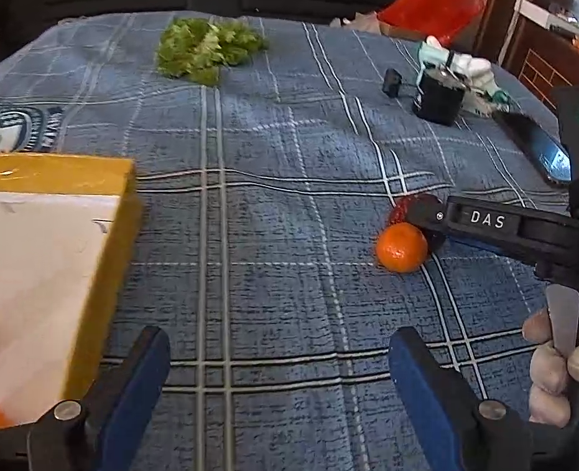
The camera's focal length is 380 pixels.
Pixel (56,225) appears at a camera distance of 24.4 cm.
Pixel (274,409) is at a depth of 18.7 cm.
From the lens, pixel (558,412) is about 14.8 cm away.
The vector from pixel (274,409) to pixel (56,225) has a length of 19.9 cm.
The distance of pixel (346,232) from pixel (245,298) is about 9.2 cm.
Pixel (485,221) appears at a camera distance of 17.5 cm.
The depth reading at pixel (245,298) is 23.2 cm.
